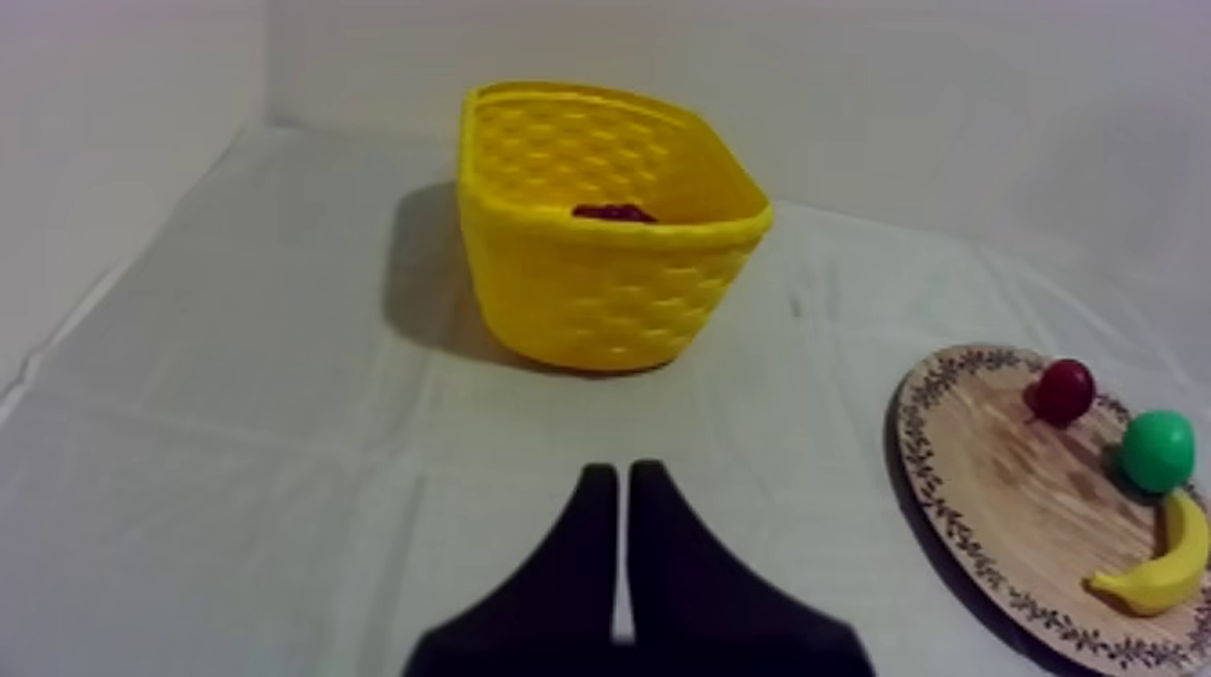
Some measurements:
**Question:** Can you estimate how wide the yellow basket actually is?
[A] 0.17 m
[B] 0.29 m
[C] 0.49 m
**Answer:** [A]

